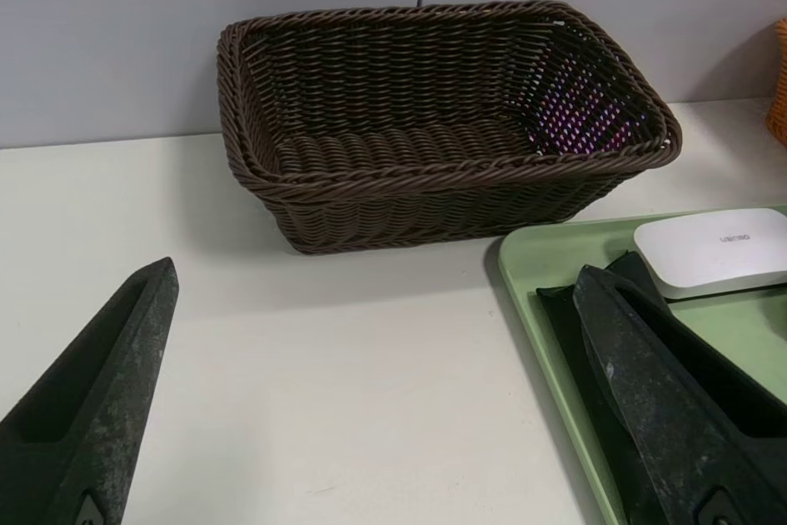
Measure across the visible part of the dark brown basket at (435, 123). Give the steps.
Real span ~ 29.7 cm
Opposite edges: (225, 140), (661, 101)
Span in pixels = sqrt((661 - 225)**2 + (140 - 101)**2) = 438 px
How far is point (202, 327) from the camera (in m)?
0.370
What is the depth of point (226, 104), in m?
0.355
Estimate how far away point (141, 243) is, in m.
0.416
